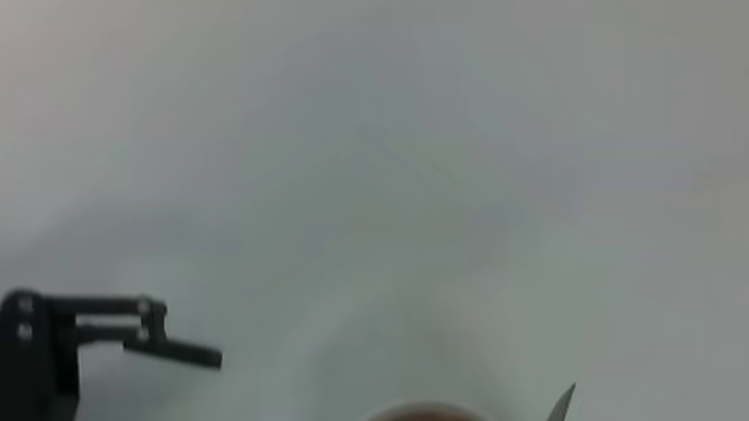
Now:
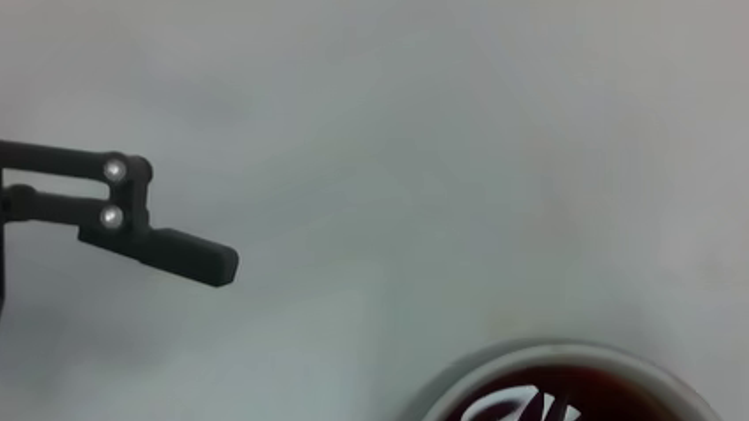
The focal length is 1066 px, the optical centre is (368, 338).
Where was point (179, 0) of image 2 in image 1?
[184, 215]
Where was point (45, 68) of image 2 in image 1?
[98, 266]
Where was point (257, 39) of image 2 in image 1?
[237, 234]
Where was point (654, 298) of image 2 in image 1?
[515, 377]
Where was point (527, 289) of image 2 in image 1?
[429, 379]
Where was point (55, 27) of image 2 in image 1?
[104, 240]
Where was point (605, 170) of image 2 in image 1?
[474, 296]
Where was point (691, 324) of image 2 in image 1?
[542, 393]
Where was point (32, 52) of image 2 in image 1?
[89, 257]
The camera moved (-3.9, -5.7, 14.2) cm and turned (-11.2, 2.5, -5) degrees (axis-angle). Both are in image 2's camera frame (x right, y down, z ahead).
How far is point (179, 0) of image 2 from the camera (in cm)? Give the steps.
In image 1: (184, 215)
Lens distortion: small
Without the rotation = (184, 215) rotated by (11.2, -2.5, 5) degrees = (148, -25)
Disparity in x = 148 − 179 = -31 px
Pixels from centre = 148 − 368 = -220 px
Depth = (focal length × move right − pixels from centre × move ahead) ÷ disparity = (1066 × (-3.9) − (-220) × 14.2) ÷ (-31) = (-4157.4 − (-3124)) ÷ (-31) = -1033.4 ÷ (-31) = 33.3 cm
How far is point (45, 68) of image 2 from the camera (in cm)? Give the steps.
In image 1: (98, 266)
Lens distortion: small
Without the rotation = (98, 266) rotated by (11.2, -2.5, 5) degrees = (54, 22)
Disparity in y = 22 − 68 = -46 px
Pixels from centre = 22 − 338 = -316 px
Depth = (focal length × move down − pixels from centre × move ahead) ÷ disparity = (1066 × (-5.7) − (-316) × 14.2) ÷ (-46) = (-6076.2 − (-4487.2)) ÷ (-46) = -1589 ÷ (-46) = 34.5 cm
